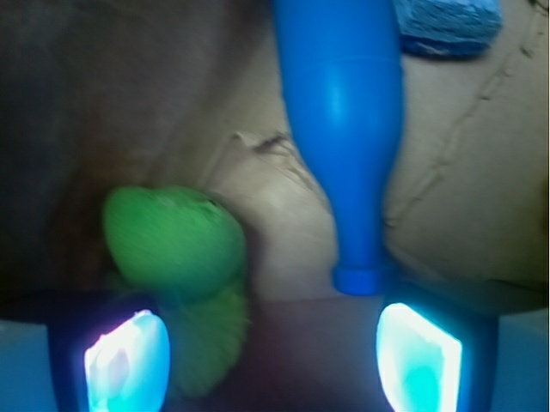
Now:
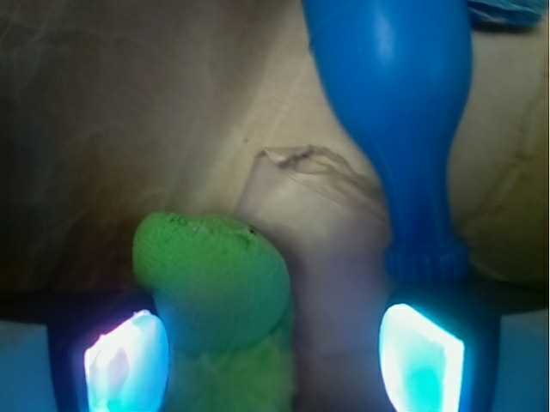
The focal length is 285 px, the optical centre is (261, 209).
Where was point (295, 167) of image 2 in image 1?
[262, 149]
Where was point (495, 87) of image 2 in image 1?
[429, 104]
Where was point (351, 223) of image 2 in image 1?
[301, 198]
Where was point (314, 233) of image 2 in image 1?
[271, 202]
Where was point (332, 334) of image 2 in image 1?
[274, 286]
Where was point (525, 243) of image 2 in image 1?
[435, 230]
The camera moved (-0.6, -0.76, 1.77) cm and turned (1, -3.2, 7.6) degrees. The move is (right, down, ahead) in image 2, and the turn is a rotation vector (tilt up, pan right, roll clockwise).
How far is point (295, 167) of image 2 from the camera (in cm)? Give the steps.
Same point in image 1: (262, 149)
Lens distortion: small
Without the rotation = (262, 149) rotated by (-1, 3.2, -7.6) degrees = (270, 153)
Disparity in x = 270 - 295 = -25 px
Pixels from centre = 270 - 261 = 9 px
Depth = (focal length · move right - pixels from centre · move ahead) / disparity = (285 · (-0.6) - 9 · 1.77) / (-25) = (-171 - 15.93) / (-25) = -186.93 / (-25) = 7.5 cm
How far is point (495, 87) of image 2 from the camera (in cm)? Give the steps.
Same point in image 1: (429, 104)
Lens distortion: too large to triangulate
Estimated depth ≈ 6.3 cm
